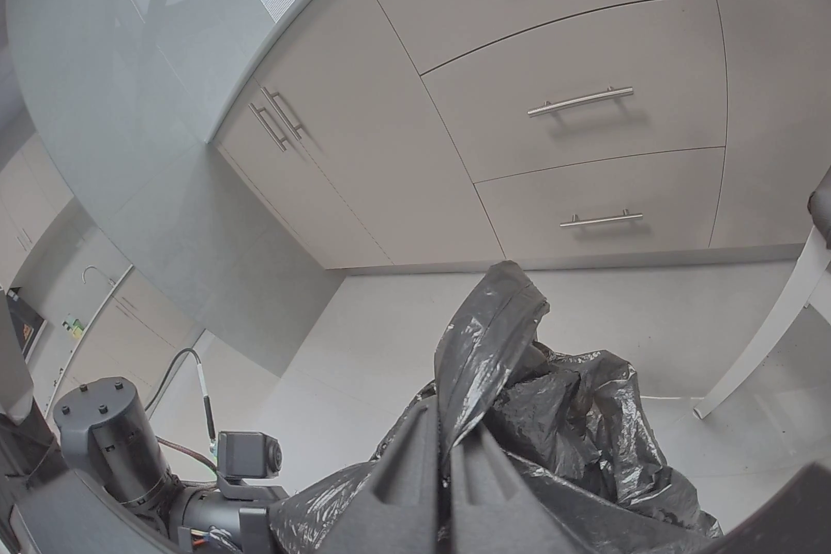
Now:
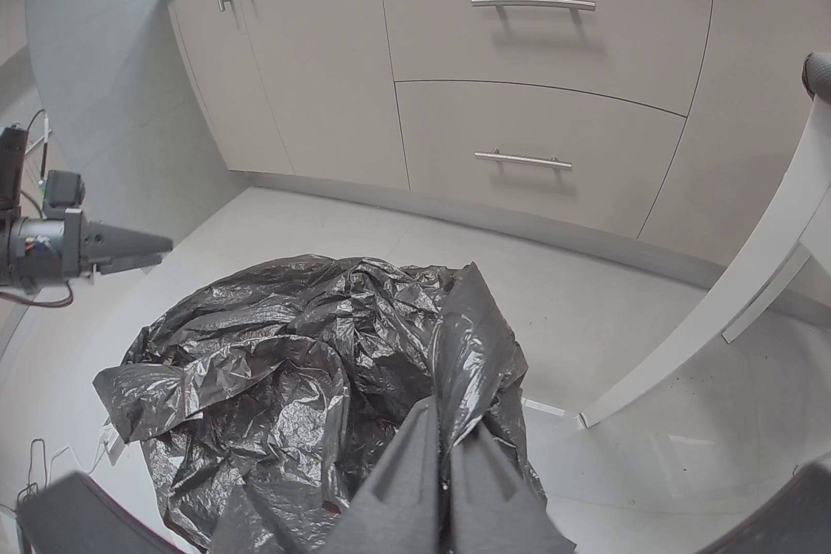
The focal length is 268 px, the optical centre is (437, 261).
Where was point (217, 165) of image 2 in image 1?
[314, 270]
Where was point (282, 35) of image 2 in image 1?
[353, 163]
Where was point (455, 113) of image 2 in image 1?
[534, 196]
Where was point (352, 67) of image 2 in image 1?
[431, 179]
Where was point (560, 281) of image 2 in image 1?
[653, 299]
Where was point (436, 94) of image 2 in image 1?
[513, 186]
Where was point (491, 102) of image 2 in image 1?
[562, 182]
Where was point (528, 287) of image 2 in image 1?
[629, 313]
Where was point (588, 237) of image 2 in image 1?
[666, 252]
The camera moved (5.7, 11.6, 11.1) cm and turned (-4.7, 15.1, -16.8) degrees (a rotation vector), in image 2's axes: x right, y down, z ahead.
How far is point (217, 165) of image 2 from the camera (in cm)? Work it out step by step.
Same point in image 1: (314, 270)
Lens distortion: too large to triangulate
Estimated depth ~ 77.0 cm
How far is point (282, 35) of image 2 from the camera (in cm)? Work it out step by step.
Same point in image 1: (353, 163)
Lens distortion: too large to triangulate
Estimated depth ~ 39.1 cm
